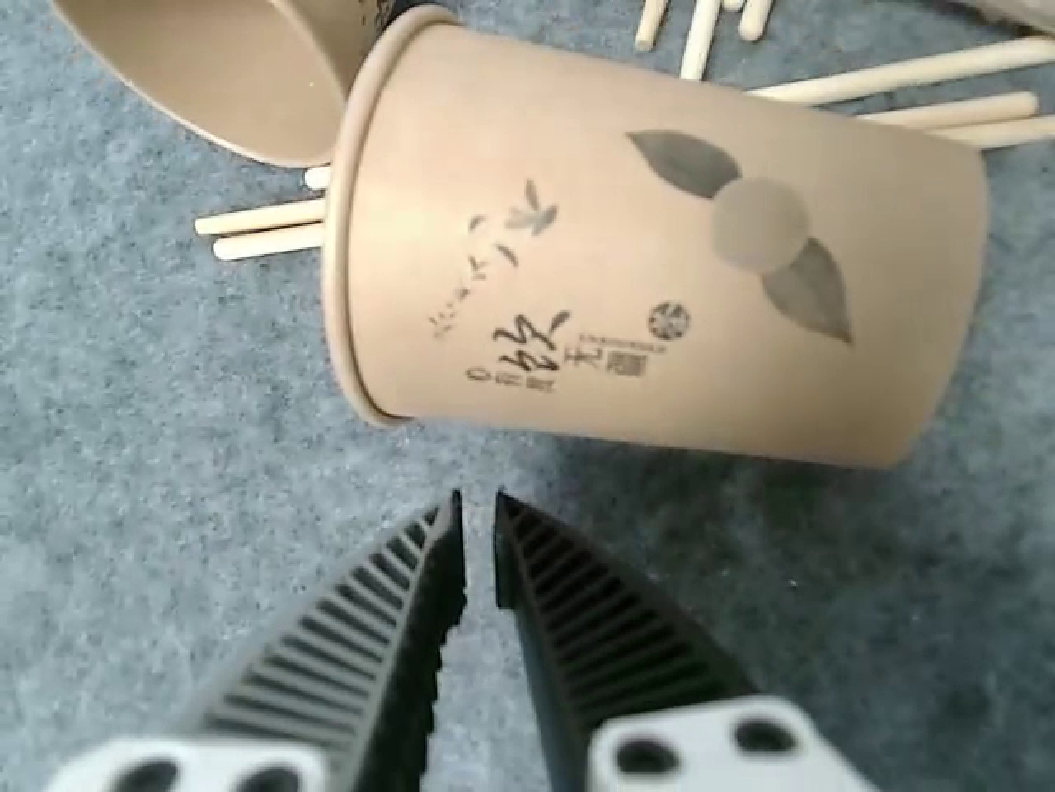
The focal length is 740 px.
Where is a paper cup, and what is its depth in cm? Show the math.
Position in the image: (661, 248)
Edges: (325, 201), (970, 315)
Size in pixels = √((970 − 325)² + (315 − 201)²) = 655 px
Real size ≈ 8.1 cm
Depth = focal length × real size ÷ size in pixels = 740 × 8.1 ÷ 655 = 9.2 cm
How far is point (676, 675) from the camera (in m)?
0.082
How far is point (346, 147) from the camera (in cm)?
9.3
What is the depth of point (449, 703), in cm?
14.4
